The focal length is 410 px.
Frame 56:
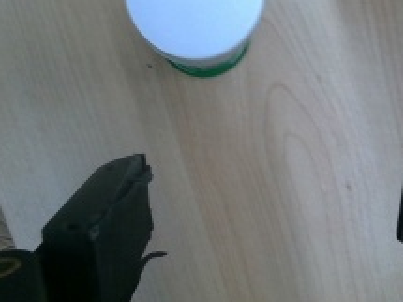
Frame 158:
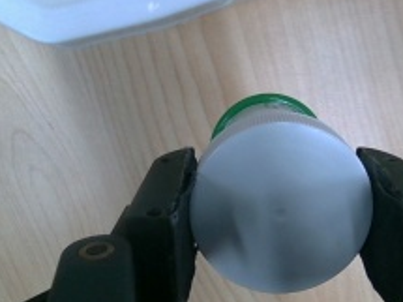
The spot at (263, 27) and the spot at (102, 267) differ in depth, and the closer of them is the spot at (102, 267).
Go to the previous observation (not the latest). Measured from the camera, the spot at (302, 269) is 17 cm away.
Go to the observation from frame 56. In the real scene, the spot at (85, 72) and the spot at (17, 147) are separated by 4 cm, point to point.
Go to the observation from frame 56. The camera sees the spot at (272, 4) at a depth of 17 cm.
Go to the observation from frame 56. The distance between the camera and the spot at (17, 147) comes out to 18 cm.
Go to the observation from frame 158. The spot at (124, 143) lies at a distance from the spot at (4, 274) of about 11 cm.
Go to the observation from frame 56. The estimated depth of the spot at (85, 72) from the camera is 17 cm.
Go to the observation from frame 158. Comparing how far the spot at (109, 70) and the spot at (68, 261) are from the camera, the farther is the spot at (109, 70).
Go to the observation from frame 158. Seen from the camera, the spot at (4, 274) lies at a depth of 25 cm.
